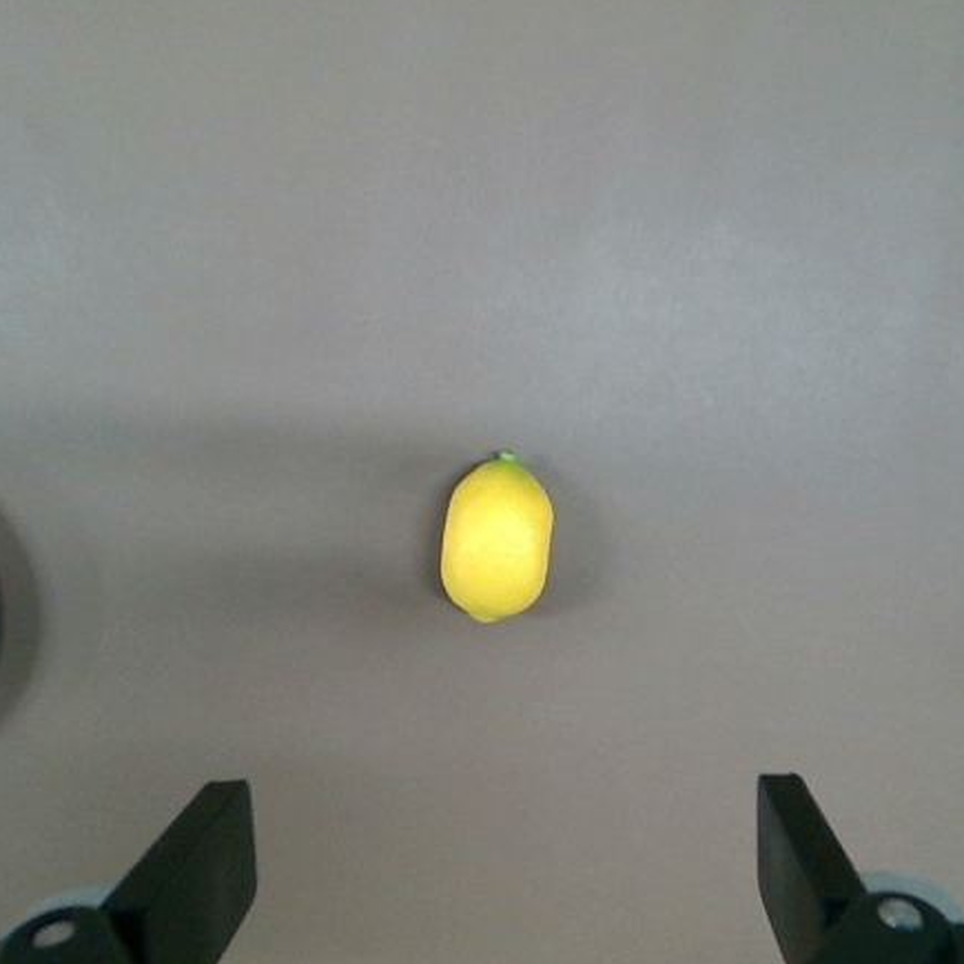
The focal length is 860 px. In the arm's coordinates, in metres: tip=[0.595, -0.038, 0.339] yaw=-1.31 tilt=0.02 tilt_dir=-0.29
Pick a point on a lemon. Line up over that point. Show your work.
Lemon: pixel (501, 510)
Spot straight below the gripper: (532, 535)
Error right in the picture ≈ -0.016 m
Error up in the picture ≈ 0.014 m
Picture right, in the arm's axes = (cos(yaw), sin(yaw)) = (cos(-1.31), sin(-1.31)) = (0.258, -0.966)
Picture up, in the arm's axes = (-sin(yaw), cos(yaw)) = (0.966, 0.258)
Move = error right × picture right + error up × picture up = -0.016 × (0.258, -0.966) + 0.014 × (0.966, 0.258) = (0.009, 0.019) m
Goal = tip + move = (0.595, -0.038) + (0.009, 0.019) = (0.604, -0.019) m
Length of the move = √(0.009² + 0.019²) = 0.021 m
Lined up to begin with (within 0.02 m)? 0.021 ≥ 0.02, so no
